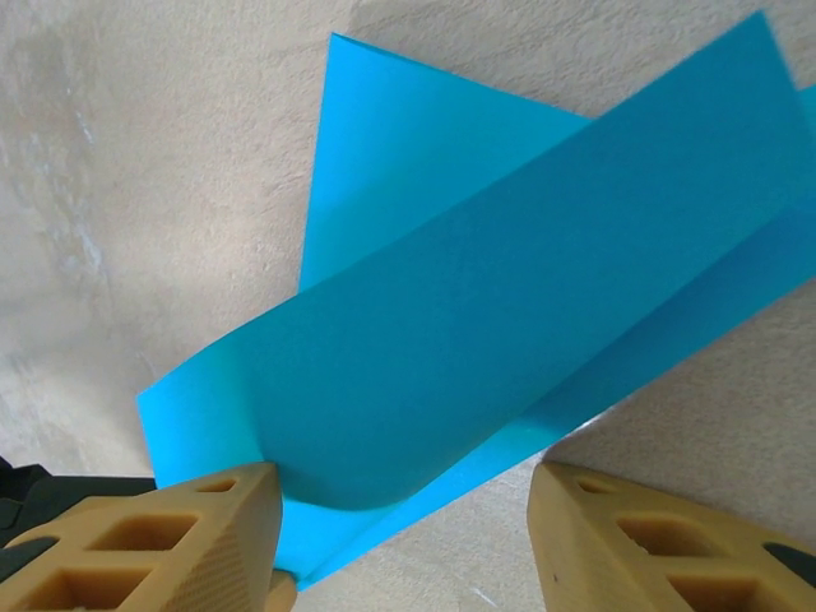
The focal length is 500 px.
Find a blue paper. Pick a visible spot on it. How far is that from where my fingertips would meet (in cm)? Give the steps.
Where the fingertips would meet: at (408, 484), depth ≈ 9.4 cm
Blue paper: at (211, 400), depth ≈ 9.0 cm
Forward = object depth - fingertip depth = 9.0 - 9.4 = -0.4 cm
Right of the fingertips ≈ -3.5 cm
Down from the fingertips ≈ -1.6 cm
Straight-line distance = √(forward² + right² + down²) = √((-0.4)² + (-3.5)² + (-1.6)²) = 3.9 cm
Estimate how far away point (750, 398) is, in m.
0.067
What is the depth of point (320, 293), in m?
0.076
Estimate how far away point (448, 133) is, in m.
0.075
